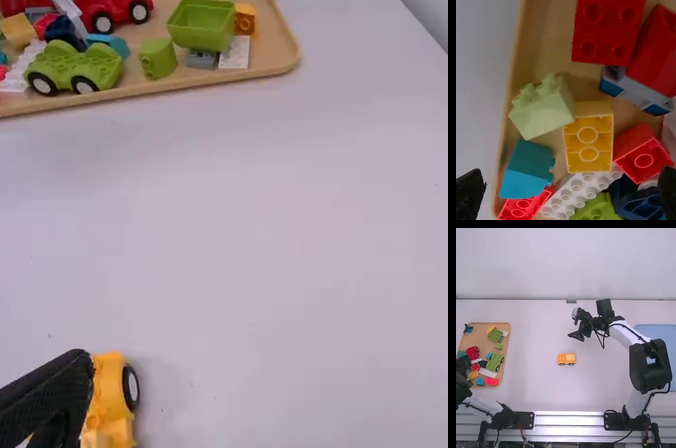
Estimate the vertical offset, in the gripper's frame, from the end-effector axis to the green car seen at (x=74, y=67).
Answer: up: 5.5 cm
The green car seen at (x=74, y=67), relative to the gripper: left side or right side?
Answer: left
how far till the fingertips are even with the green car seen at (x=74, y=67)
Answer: 35.7 cm
